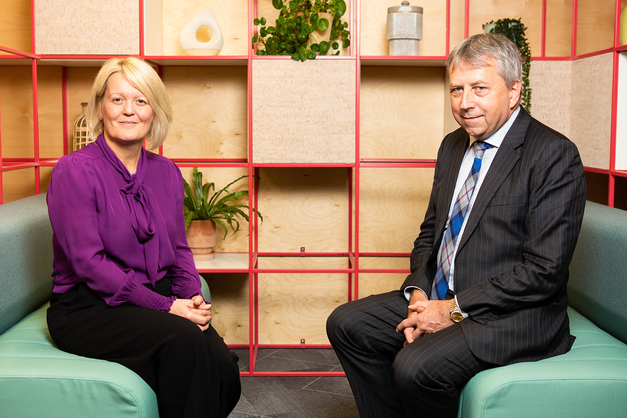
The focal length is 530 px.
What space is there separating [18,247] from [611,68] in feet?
7.74

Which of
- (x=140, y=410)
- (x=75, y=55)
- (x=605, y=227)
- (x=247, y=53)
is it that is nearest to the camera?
(x=140, y=410)

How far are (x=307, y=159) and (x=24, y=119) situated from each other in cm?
162

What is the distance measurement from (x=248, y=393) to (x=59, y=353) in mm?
1081

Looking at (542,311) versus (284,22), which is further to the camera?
(284,22)

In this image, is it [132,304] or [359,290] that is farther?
[359,290]

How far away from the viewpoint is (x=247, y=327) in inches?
123

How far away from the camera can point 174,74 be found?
117 inches

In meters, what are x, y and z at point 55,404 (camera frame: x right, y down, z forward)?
(-0.70, 0.53, 1.45)

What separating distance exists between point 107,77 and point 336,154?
3.77 feet

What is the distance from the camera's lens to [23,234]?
188cm

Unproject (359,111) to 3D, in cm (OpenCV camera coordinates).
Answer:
(26, -54, 296)

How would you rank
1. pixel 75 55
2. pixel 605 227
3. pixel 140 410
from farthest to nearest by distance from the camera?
1. pixel 75 55
2. pixel 605 227
3. pixel 140 410

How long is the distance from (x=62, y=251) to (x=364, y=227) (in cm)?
179

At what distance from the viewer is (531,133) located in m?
1.69

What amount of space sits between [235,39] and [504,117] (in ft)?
5.66

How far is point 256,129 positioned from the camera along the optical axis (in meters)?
2.56

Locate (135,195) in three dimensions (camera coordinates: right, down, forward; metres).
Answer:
(-0.58, -0.04, 1.74)

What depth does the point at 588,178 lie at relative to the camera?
280cm

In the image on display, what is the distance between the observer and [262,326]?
10.3 ft

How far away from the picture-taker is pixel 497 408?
4.67 feet

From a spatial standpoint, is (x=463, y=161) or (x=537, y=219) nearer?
(x=537, y=219)

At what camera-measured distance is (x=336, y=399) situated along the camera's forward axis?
2.43 m
